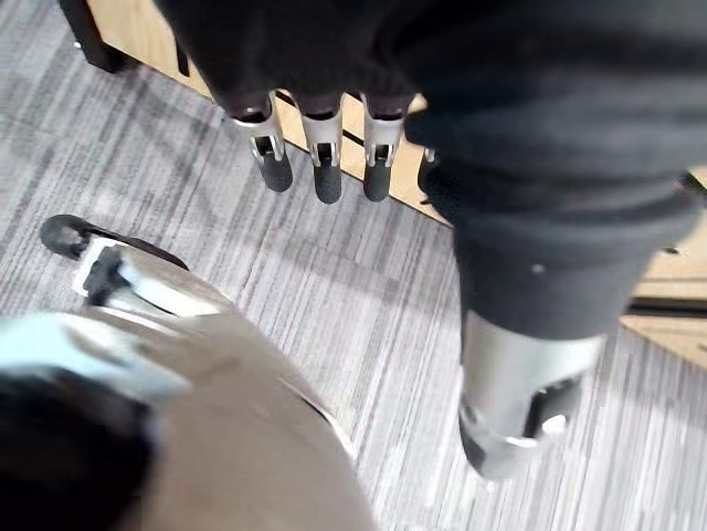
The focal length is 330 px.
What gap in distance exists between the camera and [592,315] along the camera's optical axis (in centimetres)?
6.5

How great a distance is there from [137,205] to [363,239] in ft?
1.458

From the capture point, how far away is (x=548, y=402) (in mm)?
82

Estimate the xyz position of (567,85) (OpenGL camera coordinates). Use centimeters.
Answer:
(2.7, 2.5, -4.4)

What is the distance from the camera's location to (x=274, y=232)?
2.310ft

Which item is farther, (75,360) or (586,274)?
(75,360)

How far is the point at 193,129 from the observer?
0.647m

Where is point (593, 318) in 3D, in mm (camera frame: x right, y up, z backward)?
(45, -8, -65)

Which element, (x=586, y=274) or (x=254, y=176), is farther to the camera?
(x=254, y=176)

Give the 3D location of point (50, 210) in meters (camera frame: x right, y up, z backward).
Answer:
(-0.519, 0.107, -0.555)

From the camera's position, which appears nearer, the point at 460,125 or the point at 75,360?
the point at 460,125

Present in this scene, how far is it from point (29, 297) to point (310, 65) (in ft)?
2.314

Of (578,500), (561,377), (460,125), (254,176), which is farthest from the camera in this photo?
(578,500)

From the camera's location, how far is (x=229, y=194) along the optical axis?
0.670m

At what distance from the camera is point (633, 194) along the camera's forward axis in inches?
1.99

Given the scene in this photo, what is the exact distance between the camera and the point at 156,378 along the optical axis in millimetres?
129

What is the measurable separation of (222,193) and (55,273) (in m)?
0.300

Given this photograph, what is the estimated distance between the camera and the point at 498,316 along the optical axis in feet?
0.238

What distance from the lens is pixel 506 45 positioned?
1.75 inches

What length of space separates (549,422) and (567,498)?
1176mm

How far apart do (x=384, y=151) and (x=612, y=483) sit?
1305mm

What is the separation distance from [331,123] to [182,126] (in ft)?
2.067

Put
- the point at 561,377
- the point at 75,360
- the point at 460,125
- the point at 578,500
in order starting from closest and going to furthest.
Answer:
the point at 460,125, the point at 561,377, the point at 75,360, the point at 578,500
